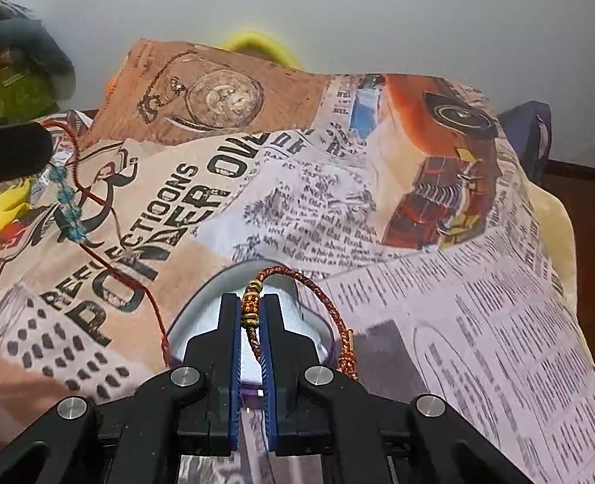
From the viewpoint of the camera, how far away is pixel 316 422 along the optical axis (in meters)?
0.073

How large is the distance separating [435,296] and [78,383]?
25.2cm

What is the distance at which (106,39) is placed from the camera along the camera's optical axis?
122.3cm

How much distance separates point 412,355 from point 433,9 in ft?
4.322

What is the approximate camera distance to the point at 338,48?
1.220 m

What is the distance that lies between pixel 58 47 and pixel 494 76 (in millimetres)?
1885

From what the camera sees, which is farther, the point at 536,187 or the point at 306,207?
the point at 536,187

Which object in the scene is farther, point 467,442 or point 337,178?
point 337,178

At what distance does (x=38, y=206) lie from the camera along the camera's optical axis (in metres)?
0.478

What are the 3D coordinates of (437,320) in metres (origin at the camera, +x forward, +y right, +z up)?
(0.239, 0.101, -0.056)

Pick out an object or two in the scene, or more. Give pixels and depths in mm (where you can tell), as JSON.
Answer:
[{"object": "braided orange-brown bracelet", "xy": [313, 290]}, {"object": "purple heart-shaped box", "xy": [205, 313], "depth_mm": 233}]

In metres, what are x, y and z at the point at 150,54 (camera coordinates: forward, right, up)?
(0.584, -0.275, 0.362)

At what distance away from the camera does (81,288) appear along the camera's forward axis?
235mm

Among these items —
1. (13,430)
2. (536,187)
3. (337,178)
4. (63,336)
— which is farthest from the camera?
(536,187)

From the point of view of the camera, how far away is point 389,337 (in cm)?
23.3

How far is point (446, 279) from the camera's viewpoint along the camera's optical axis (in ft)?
0.883

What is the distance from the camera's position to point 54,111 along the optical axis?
1.424 meters

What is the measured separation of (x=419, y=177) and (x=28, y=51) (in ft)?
5.312
